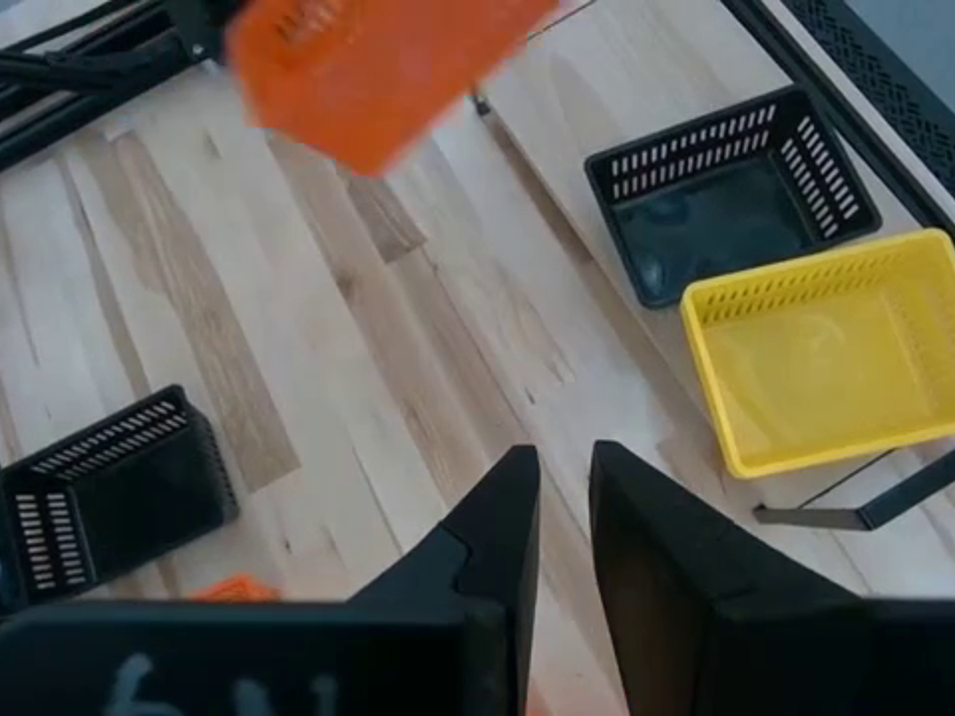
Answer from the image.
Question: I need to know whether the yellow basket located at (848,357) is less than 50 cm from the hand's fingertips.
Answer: Yep

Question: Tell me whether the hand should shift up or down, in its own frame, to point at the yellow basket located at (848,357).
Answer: Down

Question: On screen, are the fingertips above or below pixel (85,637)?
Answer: Above

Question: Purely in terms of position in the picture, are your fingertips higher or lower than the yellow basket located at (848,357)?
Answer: Lower

